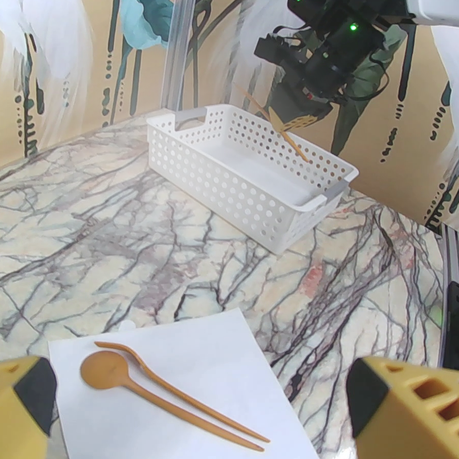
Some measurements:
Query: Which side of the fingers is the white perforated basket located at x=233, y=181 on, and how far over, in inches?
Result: 2.3 to the right
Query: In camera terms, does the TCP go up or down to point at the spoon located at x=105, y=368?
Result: down
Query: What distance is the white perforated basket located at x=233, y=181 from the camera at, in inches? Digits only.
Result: 17.2
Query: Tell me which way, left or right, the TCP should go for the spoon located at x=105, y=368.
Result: left
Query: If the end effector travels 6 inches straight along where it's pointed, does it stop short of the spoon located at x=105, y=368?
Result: No
